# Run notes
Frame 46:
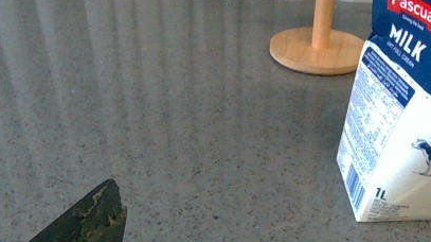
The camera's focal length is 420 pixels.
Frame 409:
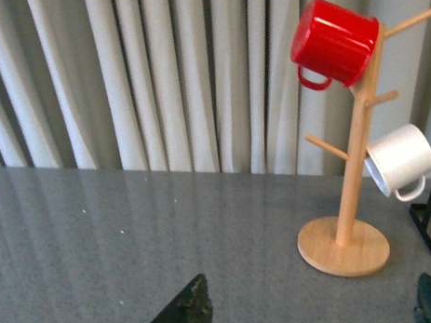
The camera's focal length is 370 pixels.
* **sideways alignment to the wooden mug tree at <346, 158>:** 8 centimeters right.
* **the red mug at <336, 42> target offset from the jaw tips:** 5 centimeters right; 2 centimeters up; 31 centimeters forward.
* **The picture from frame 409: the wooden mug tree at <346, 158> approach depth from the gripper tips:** 34 centimeters.
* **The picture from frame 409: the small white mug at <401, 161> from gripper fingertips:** 37 centimeters.
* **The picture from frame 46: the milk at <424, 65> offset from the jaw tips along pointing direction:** 14 centimeters.
